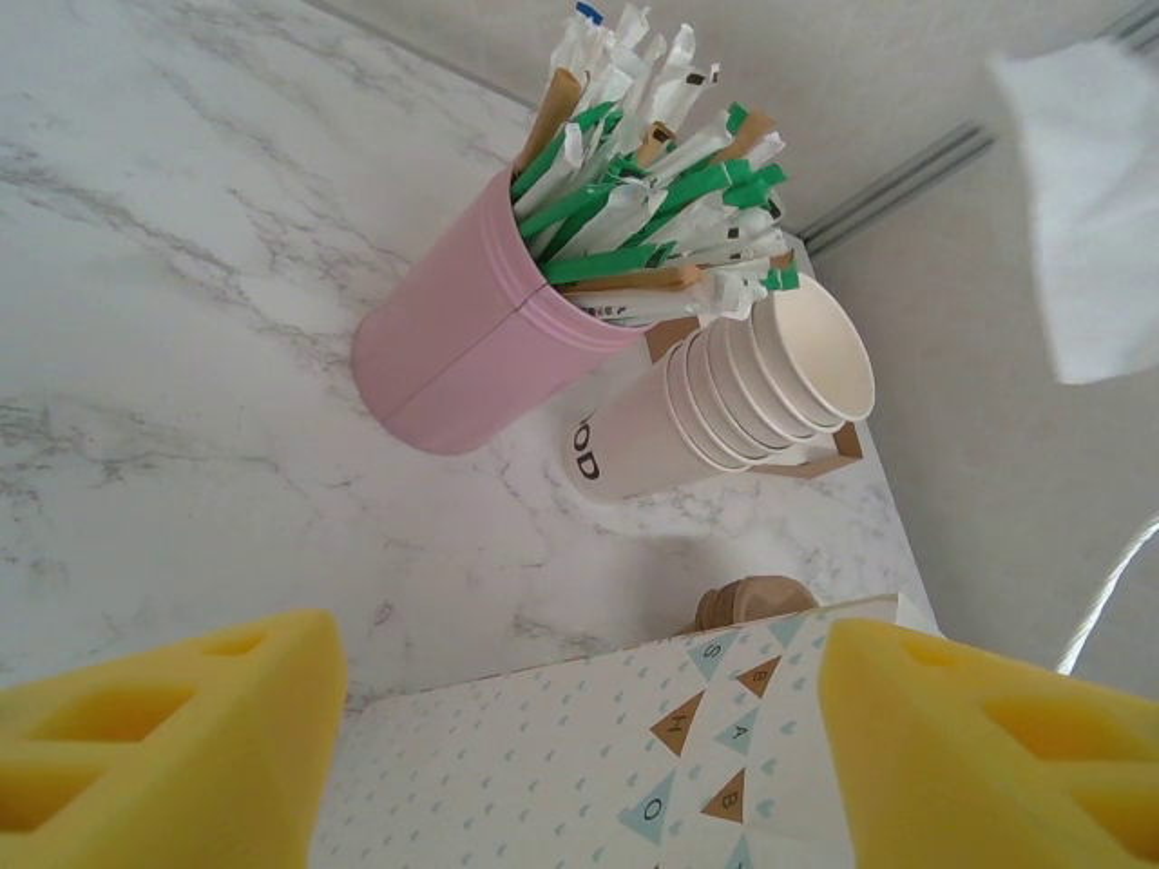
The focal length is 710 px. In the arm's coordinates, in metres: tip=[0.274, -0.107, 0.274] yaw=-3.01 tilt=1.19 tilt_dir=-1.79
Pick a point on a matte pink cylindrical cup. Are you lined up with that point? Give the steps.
Matte pink cylindrical cup: at (473, 343)
Going straight down, the gripper lands at: (143, 778)
Gap right in the picture ≈ 0.066 m
Gap up in the picture ≈ 0.186 m
Picture right, in the arm's axes = (cos(yaw), sin(yaw)) = (cos(-3.01), sin(-3.01)) = (-0.991, -0.131)
Picture up, in the arm's axes = (-sin(yaw), cos(yaw)) = (0.131, -0.991)
Move = gap right · picture right + gap up · picture up = 0.066 · (-0.991, -0.131) + 0.186 · (0.131, -0.991) = (-0.041, -0.193) m
New position = tip + move = (0.274, -0.107) + (-0.041, -0.193) = (0.233, -0.300) m
Length of the move = √((-0.041)² + (-0.193)²) = 0.197 m
Lined up (within 0.02 m)? 0.197 ≥ 0.02, so no
